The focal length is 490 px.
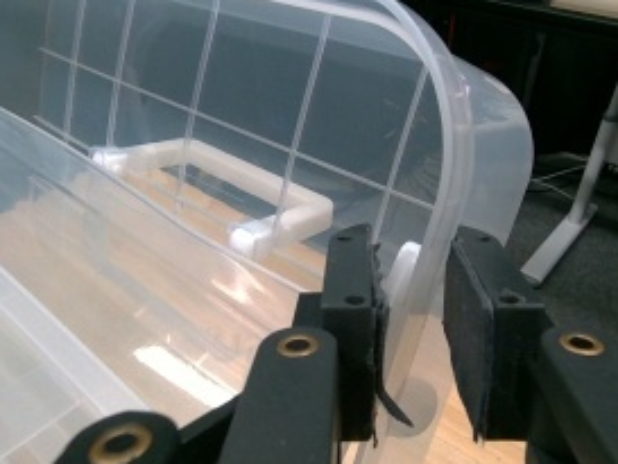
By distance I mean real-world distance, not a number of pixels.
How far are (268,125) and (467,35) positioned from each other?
5.625 ft

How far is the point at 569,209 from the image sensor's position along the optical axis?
157.6 centimetres

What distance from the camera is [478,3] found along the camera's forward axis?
0.896 metres

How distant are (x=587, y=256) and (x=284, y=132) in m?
1.440

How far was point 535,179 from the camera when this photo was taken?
67.65 inches

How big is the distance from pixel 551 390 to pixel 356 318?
3.0 centimetres

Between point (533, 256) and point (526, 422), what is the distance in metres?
1.436

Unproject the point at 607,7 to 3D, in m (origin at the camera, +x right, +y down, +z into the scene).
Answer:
(0.546, -0.411, 0.836)

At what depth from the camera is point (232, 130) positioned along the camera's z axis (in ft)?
0.862

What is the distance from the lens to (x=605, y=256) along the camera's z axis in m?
1.390

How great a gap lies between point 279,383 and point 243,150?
20.9cm

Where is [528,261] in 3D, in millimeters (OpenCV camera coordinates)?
(635, 85, 1360)

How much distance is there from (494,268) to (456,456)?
0.255 m

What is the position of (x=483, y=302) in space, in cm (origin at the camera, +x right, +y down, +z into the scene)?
(2.8, 1.1, 7.7)

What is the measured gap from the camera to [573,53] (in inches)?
60.65

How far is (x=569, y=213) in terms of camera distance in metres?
1.491

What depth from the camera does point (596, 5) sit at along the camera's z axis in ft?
2.774

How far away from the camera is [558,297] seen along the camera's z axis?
50.09 inches
